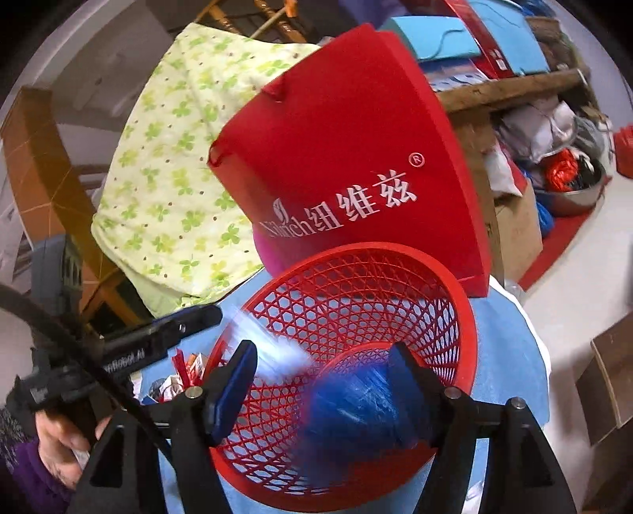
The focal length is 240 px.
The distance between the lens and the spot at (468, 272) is 0.249 meters.
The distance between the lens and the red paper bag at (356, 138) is 0.189 meters.
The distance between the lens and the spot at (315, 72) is 0.151 meters.
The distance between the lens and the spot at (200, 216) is 1.016 meters.
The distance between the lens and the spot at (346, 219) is 0.258 meters.
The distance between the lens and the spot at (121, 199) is 0.914 meters.
